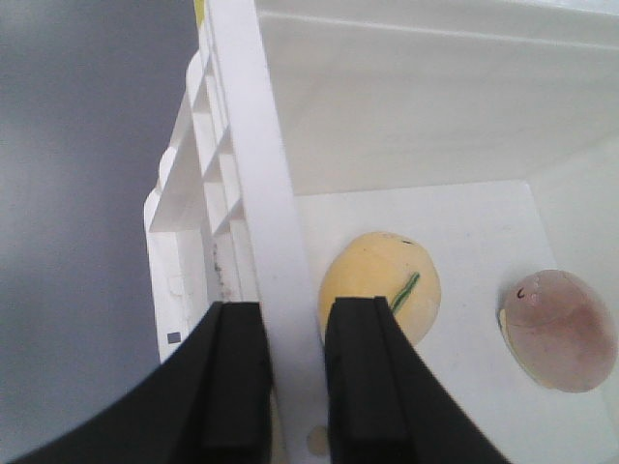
> Is the spot at pixel column 291, row 198 more in the foreground than the spot at pixel column 404, row 322? Return a boolean.
true
> How far does the camera sit from the spot at pixel column 227, row 40? (Unit: cm) Reply in plain English.
12.5 cm.
> I'd like the distance from the camera to the spot at pixel column 275, row 72. (Unit: cm) Reply in plain English.
Estimated at 21.4 cm.
> What's the z-distance of the spot at pixel column 329, row 256 from the camera? (Unit: cm) Reply in plain English.
38.1 cm.
> Relative to the camera, is the spot at pixel column 286, row 279 nearer than the spot at pixel column 423, row 439? Return a boolean.
false
> What's the spatial distance between the spot at pixel column 423, row 439 and the spot at pixel column 275, row 72? (Unit: cm) Reply in plain English.
Around 17.6 cm.
> dist the spot at pixel column 291, row 198 to the spot at pixel column 404, row 322? (Unit: cm) Reply in plain English.
Best guess: 21.2 cm.
